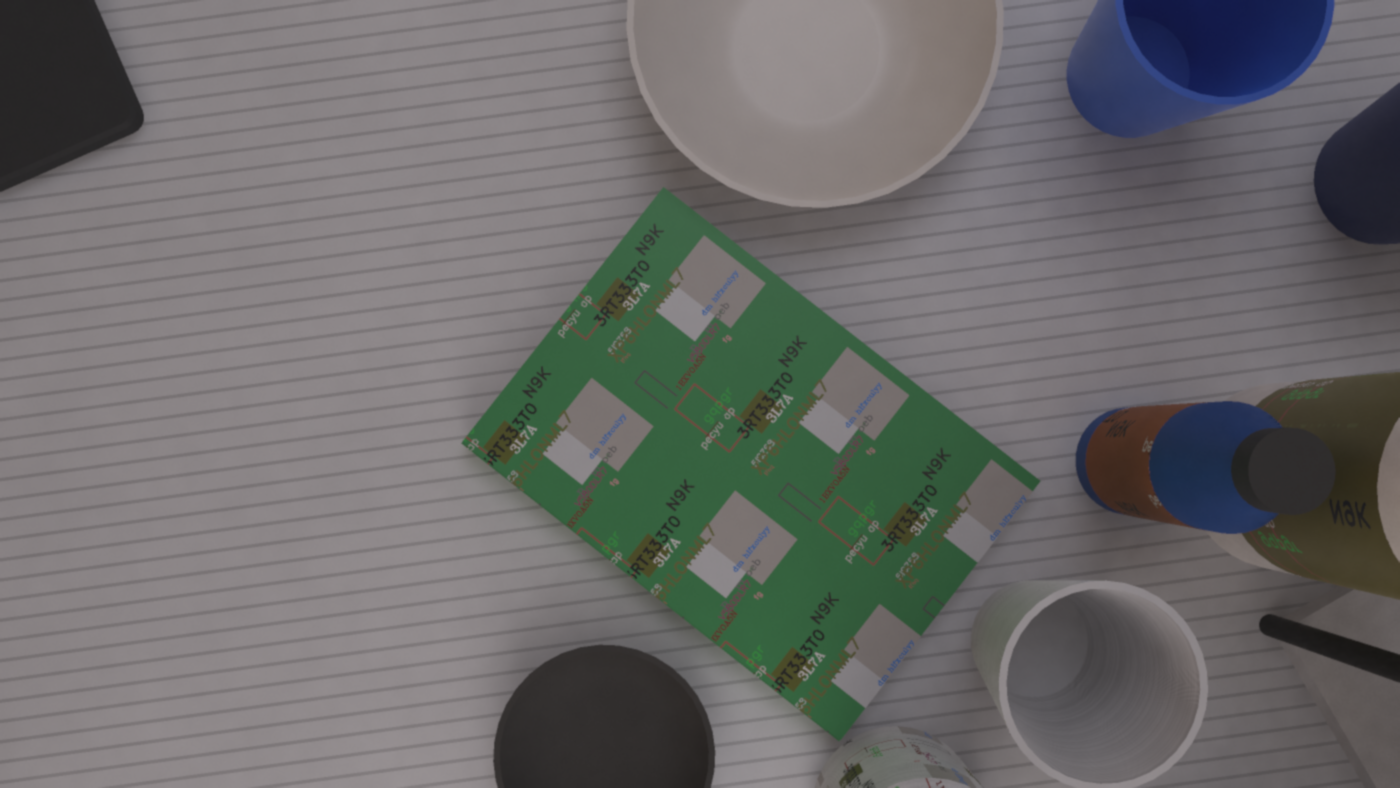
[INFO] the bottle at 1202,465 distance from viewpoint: 42.8 centimeters
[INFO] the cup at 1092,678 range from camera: 53.0 centimeters
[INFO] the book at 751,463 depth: 53.4 centimeters
